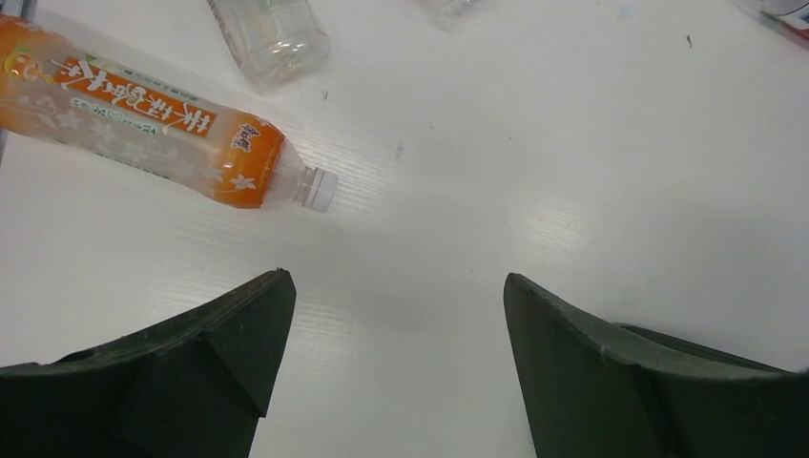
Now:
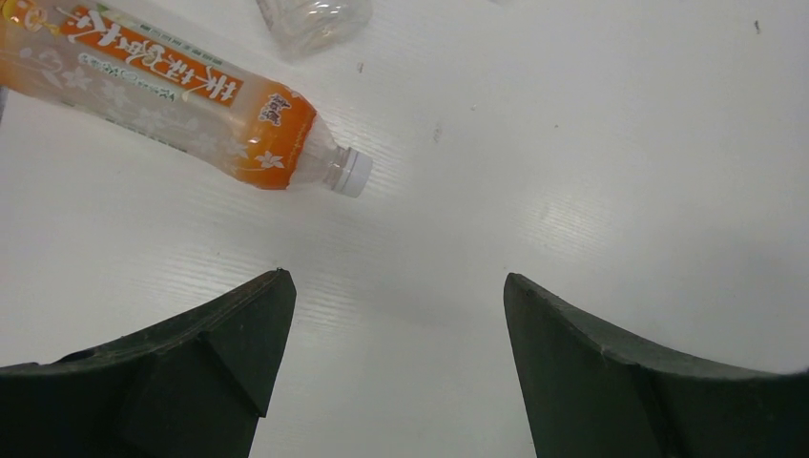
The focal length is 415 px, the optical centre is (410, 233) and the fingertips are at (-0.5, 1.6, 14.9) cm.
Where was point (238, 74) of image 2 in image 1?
[211, 108]
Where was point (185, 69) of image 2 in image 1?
[164, 106]
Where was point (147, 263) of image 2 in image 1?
[136, 280]
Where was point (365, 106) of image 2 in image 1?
[331, 129]
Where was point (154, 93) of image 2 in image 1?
[137, 128]
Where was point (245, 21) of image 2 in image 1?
[218, 59]
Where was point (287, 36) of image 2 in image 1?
[256, 72]
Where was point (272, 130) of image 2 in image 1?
[244, 156]
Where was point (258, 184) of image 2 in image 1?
[234, 204]
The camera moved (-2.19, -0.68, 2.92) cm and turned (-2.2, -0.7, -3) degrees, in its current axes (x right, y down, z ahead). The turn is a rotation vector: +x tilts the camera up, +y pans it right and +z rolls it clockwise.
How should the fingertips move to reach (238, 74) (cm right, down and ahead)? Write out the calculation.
Match in image 1: (211, 108)
Lens distortion: small
With the camera's turn undone = (211, 108) rotated by (2.2, 0.7, 3) degrees = (222, 81)
Shift in x = 222 - 238 = -16 px
Pixels from centre = 222 - 410 = -188 px
Depth = (focal length × move right - pixels from centre × move ahead) / shift = (415 × (-2.19) - (-188) × 2.92) / (-16) = (-908.85 - (-548.96)) / (-16) = -359.89 / (-16) = 22.5 cm
Right of the camera = (x - centre x) × depth / focal length = (238 - 410) × 22.5 / 415 = -9.3 cm
Down from the camera = (y - centre y) × depth / focal length = (74 - 233) × 22.5 / 415 = -8.6 cm
Offset = (right, down, depth) - fingertips = (-9.3, -8.6, 22.5) - (-0.5, 1.6, 14.9) = (-8.8, -10.2, 7.6) cm
Is that point where the fingertips would close? no
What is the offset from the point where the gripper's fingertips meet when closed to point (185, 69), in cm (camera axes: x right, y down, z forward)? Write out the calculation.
Match in image 1: (164, 106)
Lens distortion: small
With the camera's turn undone = (164, 106) rotated by (2.2, 0.7, 3) degrees = (175, 77)
Shift in x = 175 - 185 = -10 px
Pixels from centre = 175 - 410 = -235 px
Depth = (focal length × move right - pixels from centre × move ahead) / shift = (415 × (-2.19) - (-235) × 2.92) / (-10) = (-908.85 - (-686.2)) / (-10) = -222.65 / (-10) = 22.3 cm
Right of the camera ≈ -12.2 cm
Down from the camera ≈ -9.0 cm
Offset = (right, down, depth) - fingertips = (-12.2, -9.0, 22.3) - (-0.5, 1.6, 14.9) = (-11.7, -10.6, 7.4) cm
Is that point where the fingertips would close? no
